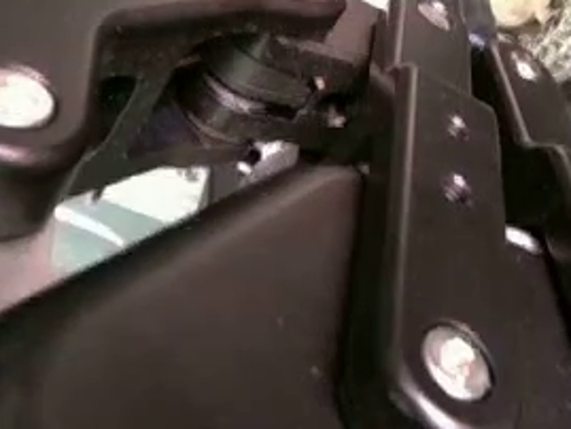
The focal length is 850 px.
need distance the spot at column 264, row 400 to the spot at column 28, row 255
(Unit: cm) Around 2.7 cm
How far back from the lens is the spot at column 158, row 75, in cm? Around 10.5 cm
From where the camera stands, is the spot at column 185, row 243 or the spot at column 366, row 132 closer? The spot at column 185, row 243
Is the spot at column 300, row 187 set back farther from the camera than the spot at column 264, row 400? Yes
camera to the spot at column 28, row 255 distance pls
(Unit: cm) Around 7.9 cm
Estimate the distance from the camera to the spot at column 438, row 196. (Unit: cm) Around 8.6 cm
Quick check: how far is the spot at column 366, row 132 from the spot at column 185, row 243, in cm? Around 3.6 cm
